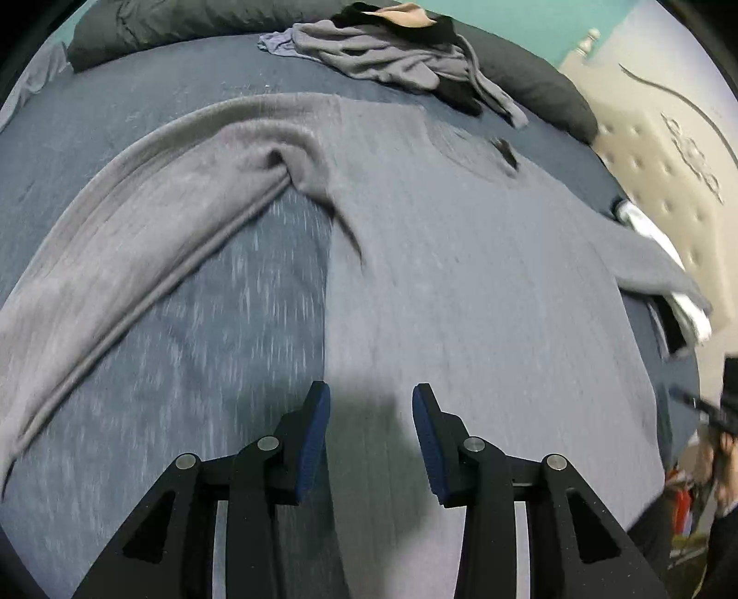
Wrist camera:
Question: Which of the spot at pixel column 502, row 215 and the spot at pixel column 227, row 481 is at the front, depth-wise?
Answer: The spot at pixel column 227, row 481.

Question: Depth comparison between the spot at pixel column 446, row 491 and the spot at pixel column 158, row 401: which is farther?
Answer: The spot at pixel column 158, row 401.

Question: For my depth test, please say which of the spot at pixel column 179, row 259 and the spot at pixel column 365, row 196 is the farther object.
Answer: The spot at pixel column 365, row 196.

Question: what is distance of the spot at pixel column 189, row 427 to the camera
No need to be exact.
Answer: 14 cm.

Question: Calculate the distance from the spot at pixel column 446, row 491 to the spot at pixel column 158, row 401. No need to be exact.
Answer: 18 cm.

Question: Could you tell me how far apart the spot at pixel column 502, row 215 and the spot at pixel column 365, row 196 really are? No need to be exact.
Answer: 19 cm.

